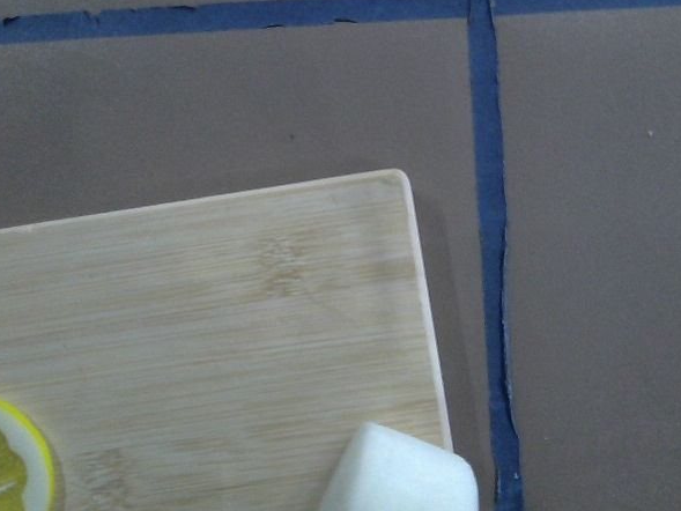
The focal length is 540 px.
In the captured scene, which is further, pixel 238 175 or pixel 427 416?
pixel 238 175

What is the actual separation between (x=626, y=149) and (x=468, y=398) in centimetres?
9.8

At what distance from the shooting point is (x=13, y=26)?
0.19 metres

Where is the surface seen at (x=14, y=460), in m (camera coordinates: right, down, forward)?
(-0.098, 0.062, 0.161)

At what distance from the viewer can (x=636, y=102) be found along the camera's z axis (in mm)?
181

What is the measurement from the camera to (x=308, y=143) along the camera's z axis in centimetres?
18.2

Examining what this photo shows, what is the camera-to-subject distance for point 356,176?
0.17 m

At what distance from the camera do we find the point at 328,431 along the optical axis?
0.16 meters

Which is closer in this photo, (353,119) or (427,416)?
(427,416)

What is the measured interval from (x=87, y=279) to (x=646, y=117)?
19.0 cm

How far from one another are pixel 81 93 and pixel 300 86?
75mm

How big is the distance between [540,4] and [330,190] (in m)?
0.10

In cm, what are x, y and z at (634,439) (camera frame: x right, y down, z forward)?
(9.6, 6.0, 17.5)

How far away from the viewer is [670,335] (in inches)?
6.95

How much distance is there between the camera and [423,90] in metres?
0.18

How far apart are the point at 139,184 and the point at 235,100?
0.04 meters

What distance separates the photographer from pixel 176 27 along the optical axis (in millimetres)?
186

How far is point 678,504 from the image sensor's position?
174mm

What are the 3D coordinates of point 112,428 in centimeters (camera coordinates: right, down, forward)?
(-7.0, 5.3, 16.4)

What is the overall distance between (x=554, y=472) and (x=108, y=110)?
192mm
